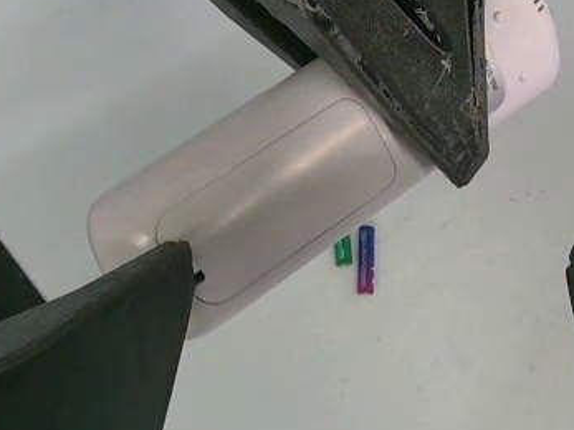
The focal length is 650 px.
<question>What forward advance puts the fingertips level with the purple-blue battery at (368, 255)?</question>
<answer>Approximately 13.8 cm.</answer>
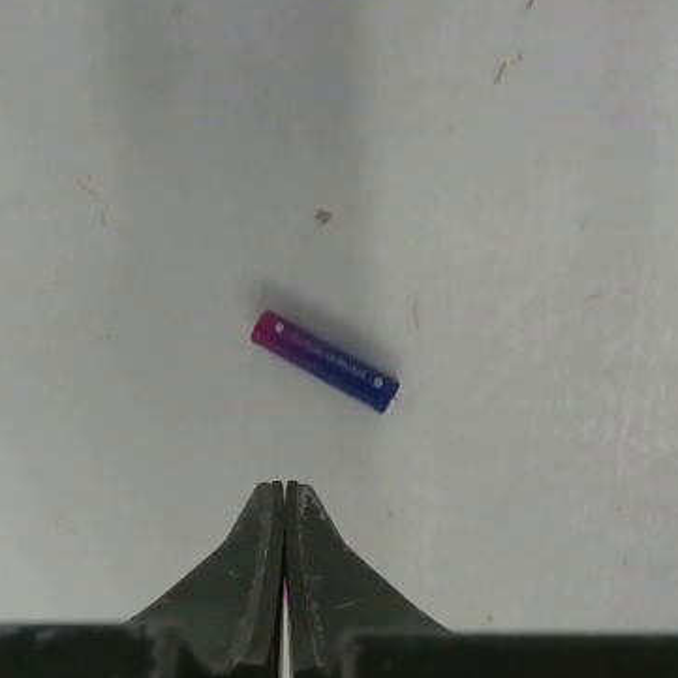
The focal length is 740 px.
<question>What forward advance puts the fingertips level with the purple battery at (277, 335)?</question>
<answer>Approximately 6.7 cm.</answer>
